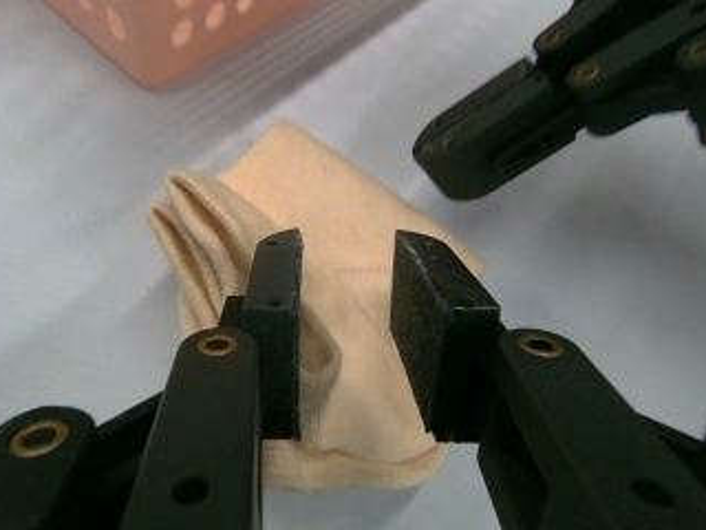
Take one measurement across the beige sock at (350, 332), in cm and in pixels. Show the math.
Physical span ~ 10.8 cm
Opposite edges: (251, 149), (428, 475)
Span in the image = sqrt((428 - 251)**2 + (475 - 149)**2) = 371 px
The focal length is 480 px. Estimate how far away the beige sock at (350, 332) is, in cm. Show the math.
Distance = focal length * physical span / span in the image = 480 * 10.8 / 371 = 14.0 cm
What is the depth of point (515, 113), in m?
0.127
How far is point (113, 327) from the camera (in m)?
0.134
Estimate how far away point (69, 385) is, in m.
0.125
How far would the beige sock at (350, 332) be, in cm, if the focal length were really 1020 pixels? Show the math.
Distance = focal length * physical span / span in the image = 1020 * 10.8 / 371 = 29.7 cm
